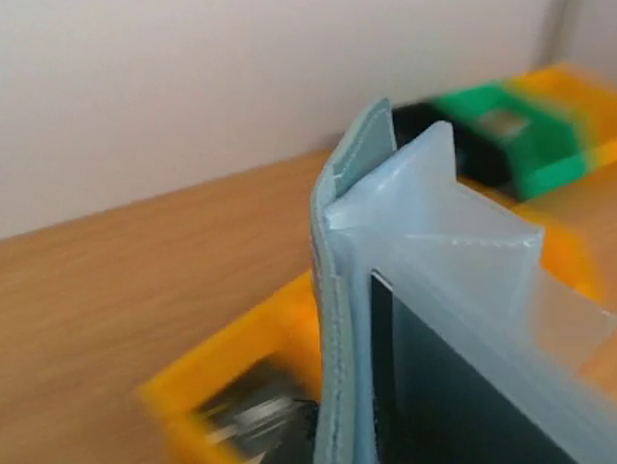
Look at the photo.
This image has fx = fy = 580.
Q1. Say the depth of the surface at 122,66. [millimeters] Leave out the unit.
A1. 586

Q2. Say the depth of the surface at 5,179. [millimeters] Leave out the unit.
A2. 587

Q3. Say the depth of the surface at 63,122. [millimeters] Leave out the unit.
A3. 587

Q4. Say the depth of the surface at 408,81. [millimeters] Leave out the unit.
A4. 799

